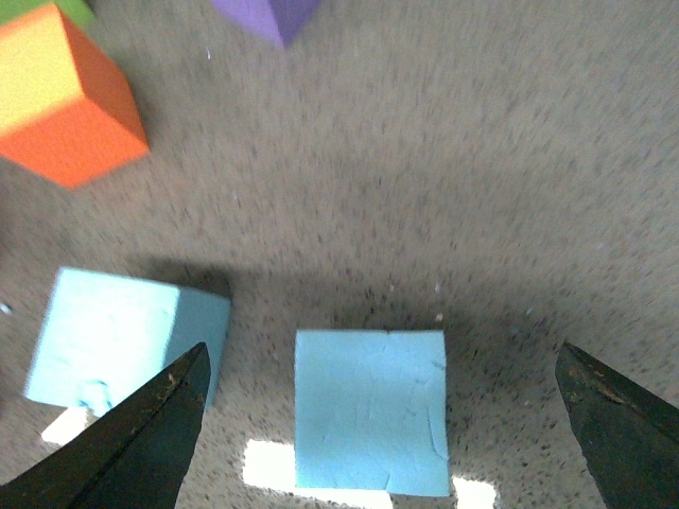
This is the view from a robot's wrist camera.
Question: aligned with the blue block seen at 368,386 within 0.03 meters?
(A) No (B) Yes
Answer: A

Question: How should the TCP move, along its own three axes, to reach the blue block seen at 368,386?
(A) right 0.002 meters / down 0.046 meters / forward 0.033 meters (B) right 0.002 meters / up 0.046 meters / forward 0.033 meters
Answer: A

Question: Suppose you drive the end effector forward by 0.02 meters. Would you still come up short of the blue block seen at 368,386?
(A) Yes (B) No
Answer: A

